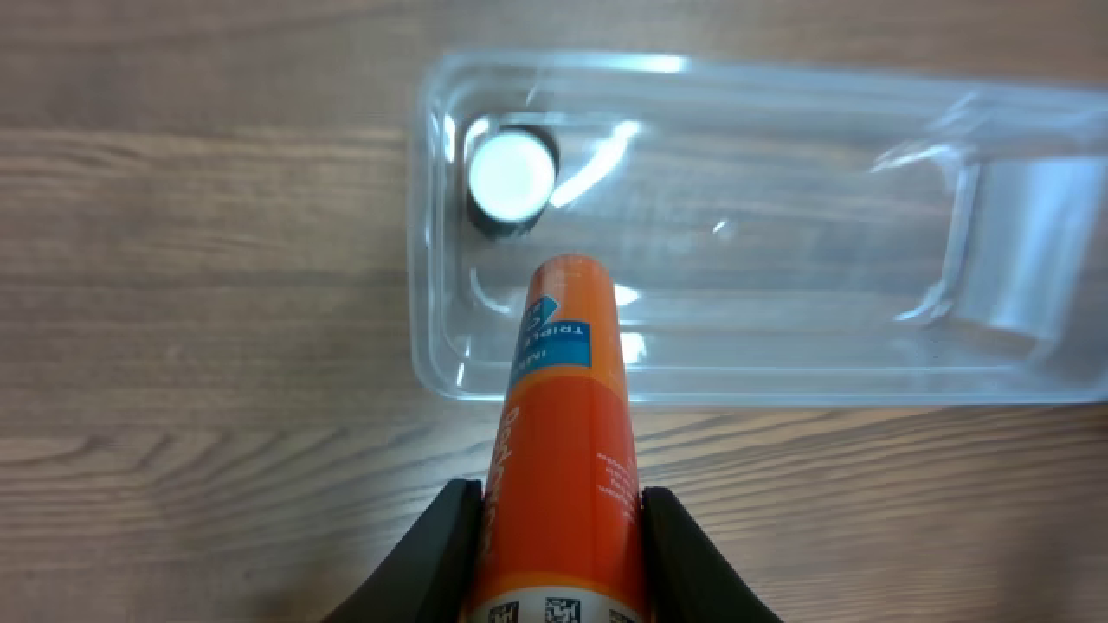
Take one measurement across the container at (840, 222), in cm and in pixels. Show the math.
Real size ≈ 19.3 cm
Edge pixels: (755, 404), (764, 68)
Size in pixels = √((764 - 755)² + (404 - 68)²) = 336 px
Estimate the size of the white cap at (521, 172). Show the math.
Real size ≈ 3.0 cm
Edge pixels: (472, 197), (551, 157)
Size in pixels = √((551 - 472)² + (197 - 157)²) = 89 px
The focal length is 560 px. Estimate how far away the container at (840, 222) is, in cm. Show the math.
Depth = focal length × real size / size in pixels = 560 × 19.3 / 336 = 32.2 cm
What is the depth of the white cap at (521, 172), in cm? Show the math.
Depth = focal length × real size / size in pixels = 560 × 3.0 / 89 = 18.9 cm
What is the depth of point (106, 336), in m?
0.29
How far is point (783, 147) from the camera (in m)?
0.31
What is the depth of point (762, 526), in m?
0.37
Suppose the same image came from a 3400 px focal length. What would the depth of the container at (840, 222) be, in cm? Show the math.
Depth = focal length × real size / size in pixels = 3400 × 19.3 / 336 = 195.3 cm
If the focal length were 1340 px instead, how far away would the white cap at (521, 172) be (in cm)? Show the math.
Depth = focal length × real size / size in pixels = 1340 × 3.0 / 89 = 45.2 cm
